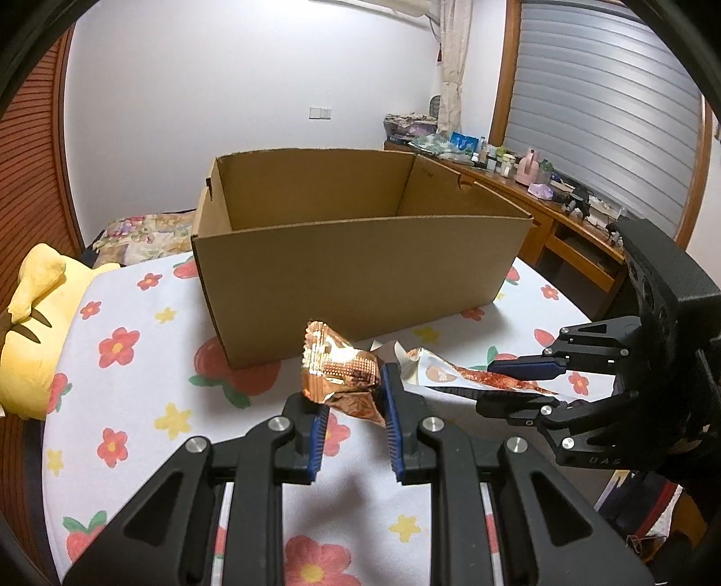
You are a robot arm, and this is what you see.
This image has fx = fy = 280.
* **further back: the point at x=434, y=338 or the point at x=357, y=77:** The point at x=357, y=77.
* **the point at x=411, y=148 vs the point at x=535, y=177 depth delta:** 0.49 m.
* **viewer distance to the point at x=493, y=175:** 1.43 m.
* **the point at x=474, y=271 depth (from camera):** 0.25 m.
* **the point at x=284, y=521 depth value:** 0.12 m.
* **est. distance the point at x=357, y=77 to the point at x=284, y=521:** 2.33 m.
* **Distance (the point at x=535, y=177, the point at x=474, y=271):** 1.55 m.
